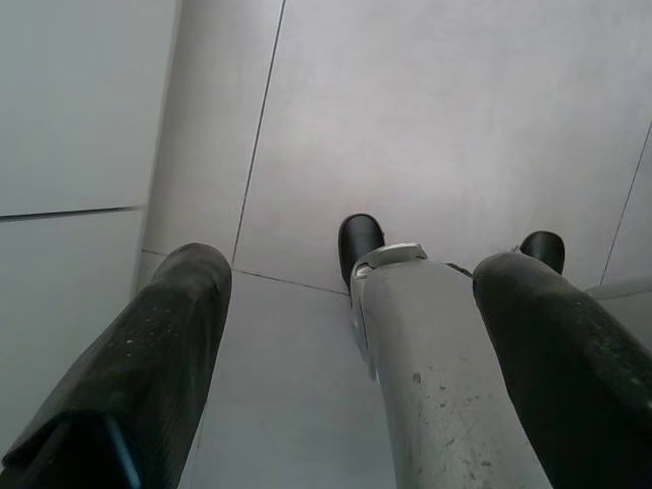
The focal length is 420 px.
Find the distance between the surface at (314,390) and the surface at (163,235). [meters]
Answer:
0.334
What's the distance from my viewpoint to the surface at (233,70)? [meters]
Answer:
0.587
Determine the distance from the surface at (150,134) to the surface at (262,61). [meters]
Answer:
0.188
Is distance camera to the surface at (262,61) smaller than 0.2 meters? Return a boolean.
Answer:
false
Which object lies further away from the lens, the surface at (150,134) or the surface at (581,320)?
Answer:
surface at (150,134)
